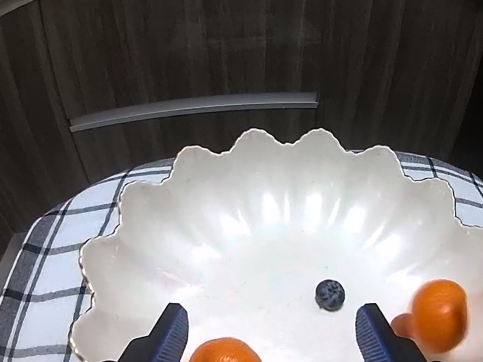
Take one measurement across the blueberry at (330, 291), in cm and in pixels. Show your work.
Real span ≈ 2.3 cm
Endpoints: (330, 279), (330, 311)
Span in pixels = 311 - 279 = 32 px
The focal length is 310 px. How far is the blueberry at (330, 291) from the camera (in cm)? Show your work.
Distance from the camera = focal length × real span / span in pixels = 310 × 2.3 / 32 = 22.3 cm
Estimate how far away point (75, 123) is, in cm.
59.9
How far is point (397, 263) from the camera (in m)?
0.24
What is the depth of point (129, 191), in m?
0.21
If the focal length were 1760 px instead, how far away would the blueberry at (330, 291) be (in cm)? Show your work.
Distance from the camera = focal length × real span / span in pixels = 1760 × 2.3 / 32 = 126.5 cm
